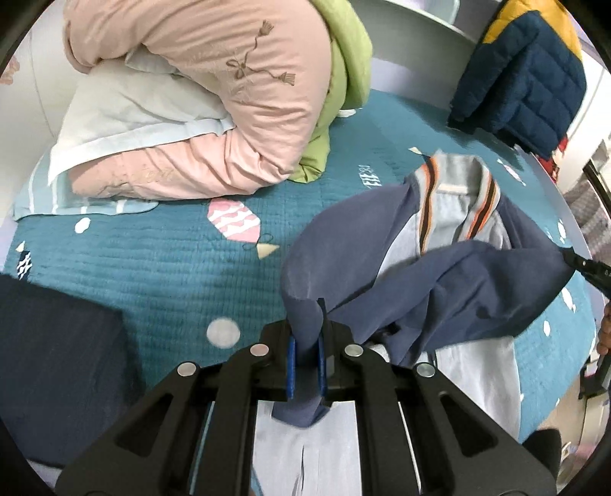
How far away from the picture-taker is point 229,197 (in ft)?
1.172

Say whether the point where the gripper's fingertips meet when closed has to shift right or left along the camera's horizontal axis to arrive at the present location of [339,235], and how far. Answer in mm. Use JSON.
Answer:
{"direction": "right", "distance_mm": 23}

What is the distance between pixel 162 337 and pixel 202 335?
5.4 centimetres

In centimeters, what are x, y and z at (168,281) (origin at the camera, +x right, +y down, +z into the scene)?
(-18.1, 4.5, 27.4)

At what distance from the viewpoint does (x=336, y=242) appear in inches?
6.13

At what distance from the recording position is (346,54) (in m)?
0.295

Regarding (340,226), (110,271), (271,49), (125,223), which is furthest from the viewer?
(125,223)

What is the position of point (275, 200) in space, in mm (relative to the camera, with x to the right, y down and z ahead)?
(-46, -76, 371)

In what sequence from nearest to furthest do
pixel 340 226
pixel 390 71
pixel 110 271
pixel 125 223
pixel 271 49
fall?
1. pixel 340 226
2. pixel 271 49
3. pixel 110 271
4. pixel 125 223
5. pixel 390 71

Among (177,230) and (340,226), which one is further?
(177,230)

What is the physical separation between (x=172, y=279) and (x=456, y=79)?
3.846 feet

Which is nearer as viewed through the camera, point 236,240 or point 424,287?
point 424,287

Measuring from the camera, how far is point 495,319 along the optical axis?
0.228 metres

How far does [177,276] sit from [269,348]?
0.258 m

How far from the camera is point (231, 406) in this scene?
0.163ft

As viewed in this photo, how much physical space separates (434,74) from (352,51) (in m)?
0.673

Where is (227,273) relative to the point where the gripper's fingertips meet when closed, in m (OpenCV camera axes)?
(-0.100, -0.001, 0.166)

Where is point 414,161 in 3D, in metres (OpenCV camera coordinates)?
(0.266, -0.207, 0.502)

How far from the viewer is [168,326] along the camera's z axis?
24.5 centimetres

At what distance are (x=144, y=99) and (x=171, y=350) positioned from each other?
34.6 cm

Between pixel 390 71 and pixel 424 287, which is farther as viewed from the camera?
pixel 390 71

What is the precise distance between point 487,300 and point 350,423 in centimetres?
23.0

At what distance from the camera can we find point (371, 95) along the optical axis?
0.696m

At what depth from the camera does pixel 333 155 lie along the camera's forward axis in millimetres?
459

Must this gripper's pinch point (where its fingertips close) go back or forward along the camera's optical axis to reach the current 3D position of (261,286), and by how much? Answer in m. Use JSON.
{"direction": "forward", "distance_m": 0.165}

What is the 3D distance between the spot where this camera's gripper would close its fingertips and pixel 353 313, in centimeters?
6.6

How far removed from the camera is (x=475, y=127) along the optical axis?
56.1 cm
